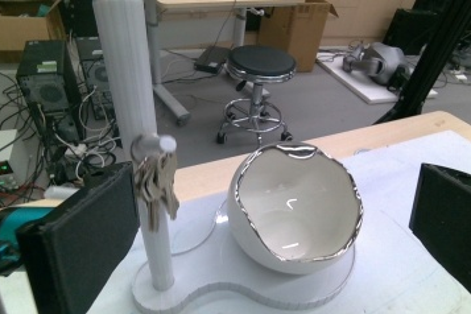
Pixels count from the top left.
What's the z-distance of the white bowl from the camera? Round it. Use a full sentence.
Seen from the camera, the white bowl lies at a depth of 35 cm.
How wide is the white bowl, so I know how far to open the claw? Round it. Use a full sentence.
From the image, the width of the white bowl is estimated at 13 cm.
